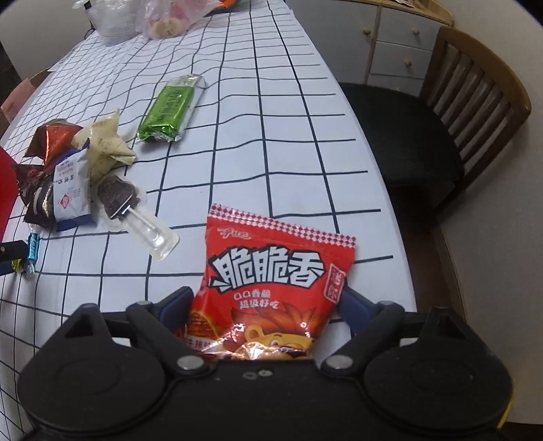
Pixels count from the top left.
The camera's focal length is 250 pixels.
Q1. How distant is pixel column 228, row 98 from pixel column 438, row 262, in centimetres? Answer in a sentence.
A1. The segment joining pixel column 438, row 262 and pixel column 228, row 98 has a length of 95.1 centimetres.

Q2. Need depth of pixel column 356, row 299 from the camera. Answer in centimetres. Answer in a sentence.
A2. The depth of pixel column 356, row 299 is 11.3 centimetres.

Q3. Find the depth of pixel column 433, row 93. Answer in centimetres. Answer in a sentence.
A3. From the viewpoint of this photo, pixel column 433, row 93 is 68.8 centimetres away.

